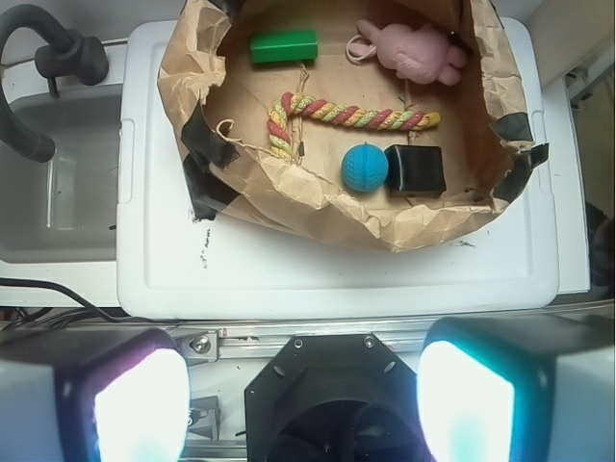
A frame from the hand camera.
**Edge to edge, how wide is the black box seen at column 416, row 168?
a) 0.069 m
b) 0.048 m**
b

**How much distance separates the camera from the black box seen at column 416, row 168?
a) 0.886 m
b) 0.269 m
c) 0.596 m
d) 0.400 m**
b

